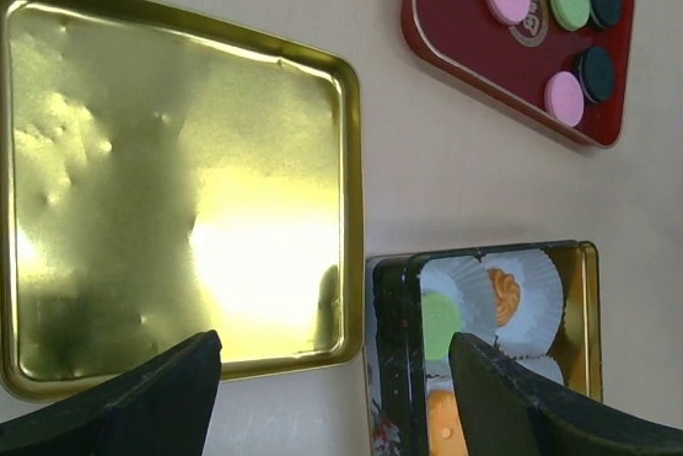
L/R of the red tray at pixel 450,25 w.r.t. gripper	right
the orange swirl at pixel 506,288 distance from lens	13.3 inches
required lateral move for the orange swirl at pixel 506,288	right
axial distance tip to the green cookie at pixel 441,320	3.8 inches
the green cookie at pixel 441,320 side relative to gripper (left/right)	right
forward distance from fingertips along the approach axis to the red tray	10.2 inches
